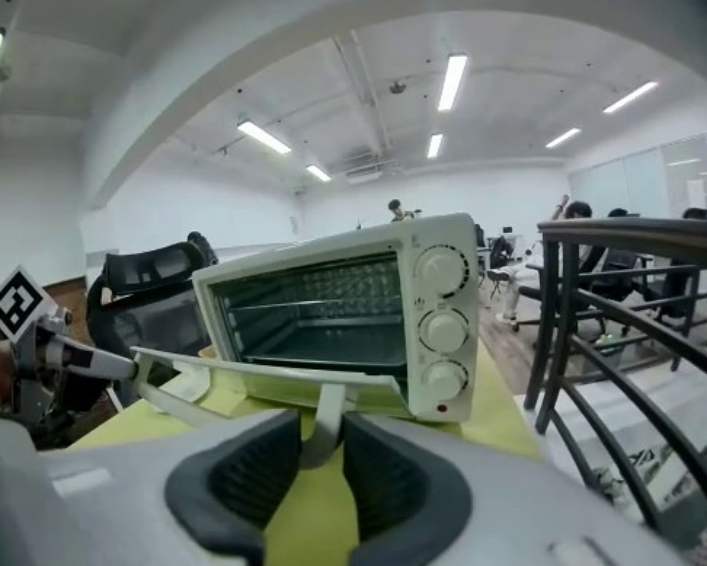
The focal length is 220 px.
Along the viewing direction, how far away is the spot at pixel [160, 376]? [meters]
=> 0.482 meters.
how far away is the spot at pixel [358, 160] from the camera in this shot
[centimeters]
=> 537.0 centimeters.
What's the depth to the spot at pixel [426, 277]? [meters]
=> 0.215 meters.
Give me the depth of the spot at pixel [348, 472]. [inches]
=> 3.4 inches.
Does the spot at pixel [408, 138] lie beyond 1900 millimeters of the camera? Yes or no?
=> Yes.
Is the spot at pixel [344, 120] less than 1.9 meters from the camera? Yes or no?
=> No.
